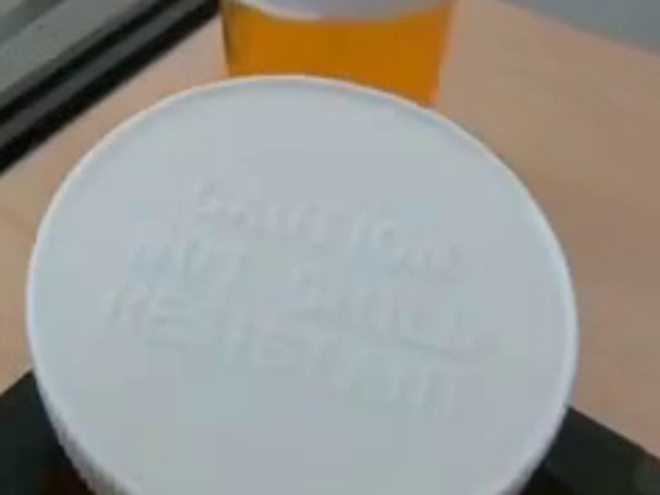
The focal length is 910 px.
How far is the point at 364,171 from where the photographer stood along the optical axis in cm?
8.3

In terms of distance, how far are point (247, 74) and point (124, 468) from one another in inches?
4.14

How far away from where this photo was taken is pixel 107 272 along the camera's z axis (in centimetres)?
7.5

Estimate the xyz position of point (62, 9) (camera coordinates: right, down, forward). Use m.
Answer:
(-0.571, -0.510, 1.866)

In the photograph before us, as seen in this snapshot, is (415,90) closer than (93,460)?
No

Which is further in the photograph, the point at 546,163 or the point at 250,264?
the point at 546,163

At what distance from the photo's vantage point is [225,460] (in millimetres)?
68

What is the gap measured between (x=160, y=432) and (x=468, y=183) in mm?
36

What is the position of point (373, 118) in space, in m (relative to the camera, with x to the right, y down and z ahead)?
(0.004, -0.012, 0.087)

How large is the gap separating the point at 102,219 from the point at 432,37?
0.09 metres

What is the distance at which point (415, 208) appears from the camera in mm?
82

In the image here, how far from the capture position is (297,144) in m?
0.08

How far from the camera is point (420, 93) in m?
0.17

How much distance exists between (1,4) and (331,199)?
199.4cm

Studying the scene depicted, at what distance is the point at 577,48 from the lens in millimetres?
246

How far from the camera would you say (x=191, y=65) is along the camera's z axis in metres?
0.23

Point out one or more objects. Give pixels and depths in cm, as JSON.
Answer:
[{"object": "orange bottle", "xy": [297, 404], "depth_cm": 7.1}]

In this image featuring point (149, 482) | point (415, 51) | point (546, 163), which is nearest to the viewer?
point (149, 482)
